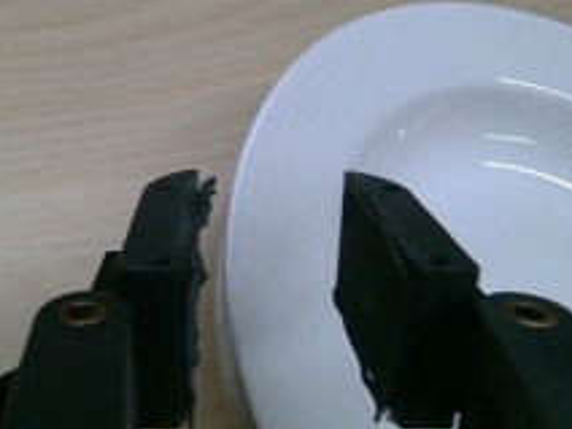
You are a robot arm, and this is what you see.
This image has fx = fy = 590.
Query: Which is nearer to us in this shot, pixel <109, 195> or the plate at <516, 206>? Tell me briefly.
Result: Going with pixel <109, 195>.
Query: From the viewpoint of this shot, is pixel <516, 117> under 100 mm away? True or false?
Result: false
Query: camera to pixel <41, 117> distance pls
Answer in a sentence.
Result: I'd say 200 mm.
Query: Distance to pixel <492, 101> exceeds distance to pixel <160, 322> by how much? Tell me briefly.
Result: Around 146 mm, I think.
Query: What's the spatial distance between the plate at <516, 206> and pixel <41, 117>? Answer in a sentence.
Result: My estimate is 177 mm.
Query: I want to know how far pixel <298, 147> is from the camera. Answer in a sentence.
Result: It's roughly 174 mm from the lens.
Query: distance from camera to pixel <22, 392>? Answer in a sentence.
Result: It's 56 mm away.
